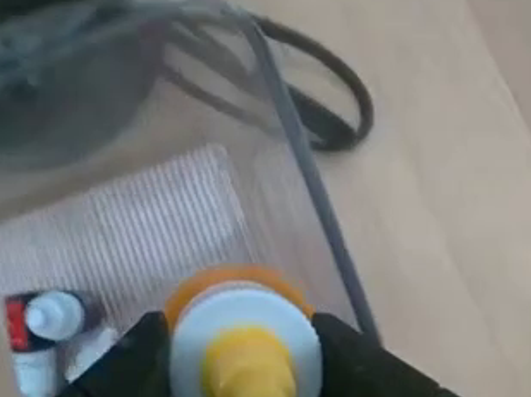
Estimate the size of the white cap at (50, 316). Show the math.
Actual size ≈ 2.3 cm
Endpoints: (24, 316), (85, 316)
Size in the image = 85 − 24 = 61 px
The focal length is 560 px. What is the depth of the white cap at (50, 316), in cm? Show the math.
Depth = focal length × actual size / size in the image = 560 × 2.3 / 61 = 21.1 cm
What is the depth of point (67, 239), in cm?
24.4
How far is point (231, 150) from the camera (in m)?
0.236
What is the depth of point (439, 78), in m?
0.226
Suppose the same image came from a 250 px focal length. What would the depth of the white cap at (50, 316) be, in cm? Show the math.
Depth = focal length × actual size / size in the image = 250 × 2.3 / 61 = 9.4 cm
